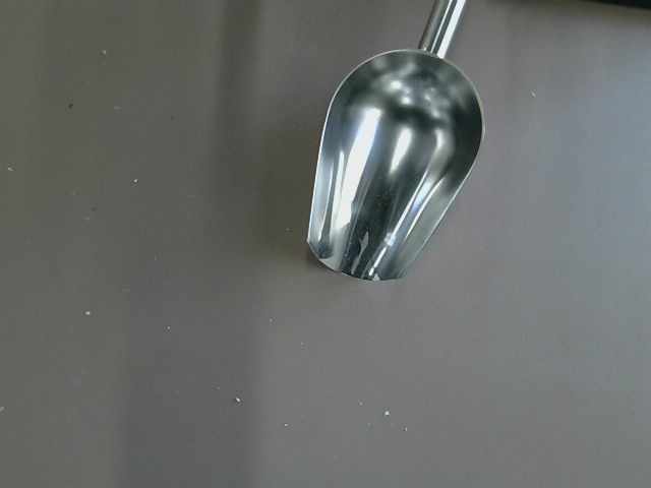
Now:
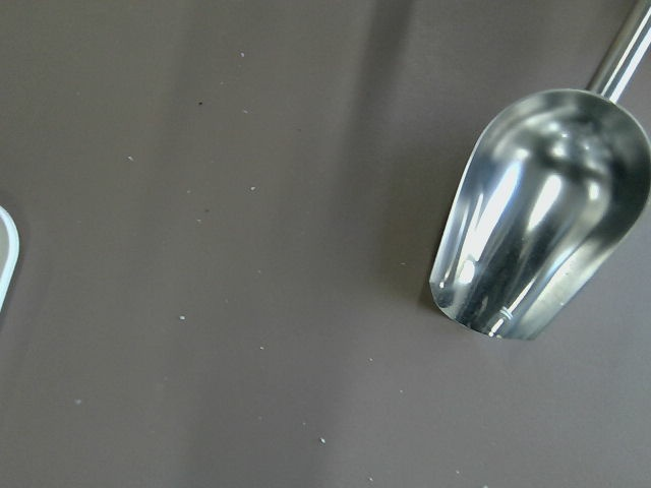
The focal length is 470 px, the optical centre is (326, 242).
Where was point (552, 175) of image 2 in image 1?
[403, 126]
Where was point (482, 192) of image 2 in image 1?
[342, 153]
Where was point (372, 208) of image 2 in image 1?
[252, 182]
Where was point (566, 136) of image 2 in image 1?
[410, 92]
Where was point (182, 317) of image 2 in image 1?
[87, 313]
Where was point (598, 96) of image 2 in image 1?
[428, 53]
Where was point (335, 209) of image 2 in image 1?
[217, 189]
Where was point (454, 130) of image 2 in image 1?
[316, 99]
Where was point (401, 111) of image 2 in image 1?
[265, 87]
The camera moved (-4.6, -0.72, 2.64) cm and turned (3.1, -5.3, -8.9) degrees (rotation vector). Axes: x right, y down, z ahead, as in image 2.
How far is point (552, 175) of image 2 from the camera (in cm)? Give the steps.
Same point in image 1: (403, 126)
Lens distortion: small
Corrected for the turn = (403, 126) rotated by (-3.1, 5.3, 8.9) degrees = (463, 167)
Disparity in x = 463 - 552 = -89 px
Pixels from centre = 463 - 326 = 137 px
Depth = (focal length * move right - pixels from centre * move ahead) / disparity = (470 * (-4.6) - 137 * 2.64) / (-89) = (-2162 - 361.68) / (-89) = -2523.68 / (-89) = 28.4 cm
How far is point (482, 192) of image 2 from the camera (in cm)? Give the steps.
Same point in image 1: (342, 153)
Lens distortion: small
Corrected for the turn = (342, 153) rotated by (-3.1, 5.3, 8.9) degrees = (397, 185)
Disparity in x = 397 - 482 = -85 px
Pixels from centre = 397 - 326 = 71 px
Depth = (focal length * move right - pixels from centre * move ahead) / disparity = (470 * (-4.6) - 71 * 2.64) / (-85) = (-2162 - 187.44) / (-85) = -2349.44 / (-85) = 27.6 cm
